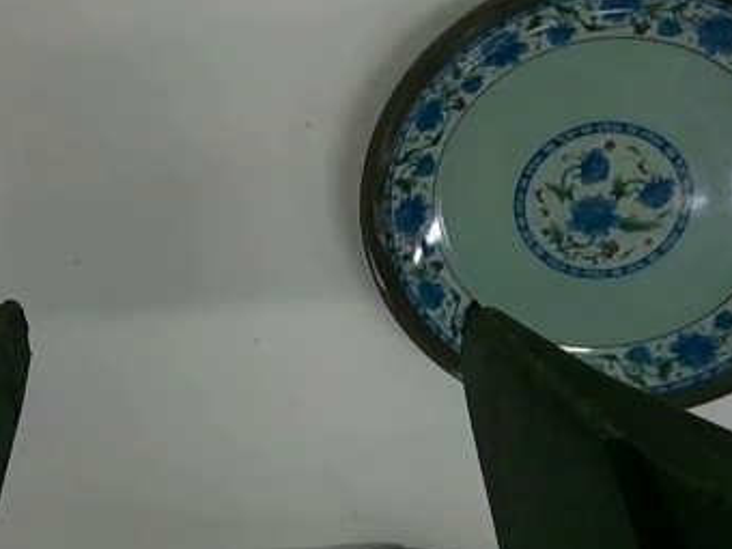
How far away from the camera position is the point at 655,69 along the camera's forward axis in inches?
9.85

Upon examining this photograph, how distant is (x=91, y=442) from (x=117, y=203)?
0.112 meters

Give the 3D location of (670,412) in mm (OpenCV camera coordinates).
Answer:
(34, 15, 100)

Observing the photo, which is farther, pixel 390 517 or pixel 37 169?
pixel 390 517

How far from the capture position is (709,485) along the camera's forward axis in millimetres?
73

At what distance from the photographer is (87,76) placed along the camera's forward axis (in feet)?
0.895

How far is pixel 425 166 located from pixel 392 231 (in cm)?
2.4

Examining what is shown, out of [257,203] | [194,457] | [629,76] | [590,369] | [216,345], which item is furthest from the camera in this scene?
[194,457]

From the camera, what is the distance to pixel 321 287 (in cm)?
30.1

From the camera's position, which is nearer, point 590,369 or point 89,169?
point 590,369

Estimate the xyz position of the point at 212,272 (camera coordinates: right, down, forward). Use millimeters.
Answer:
(-56, -1, 303)

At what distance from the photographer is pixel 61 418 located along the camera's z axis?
13.49 inches

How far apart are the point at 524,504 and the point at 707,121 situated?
17.5 centimetres

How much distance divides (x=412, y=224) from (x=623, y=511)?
19.7cm

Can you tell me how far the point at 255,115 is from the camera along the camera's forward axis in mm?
273

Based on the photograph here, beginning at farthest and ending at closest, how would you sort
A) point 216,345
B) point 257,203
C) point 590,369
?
1. point 216,345
2. point 257,203
3. point 590,369

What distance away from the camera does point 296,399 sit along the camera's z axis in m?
0.325

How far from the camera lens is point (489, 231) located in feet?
0.920

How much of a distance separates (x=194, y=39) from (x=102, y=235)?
8.3 centimetres

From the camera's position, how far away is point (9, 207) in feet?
0.981

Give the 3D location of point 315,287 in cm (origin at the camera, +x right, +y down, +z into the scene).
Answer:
(-1.9, 0.4, 30.1)

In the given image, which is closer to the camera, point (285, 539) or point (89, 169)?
point (89, 169)

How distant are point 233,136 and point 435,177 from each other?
68 mm
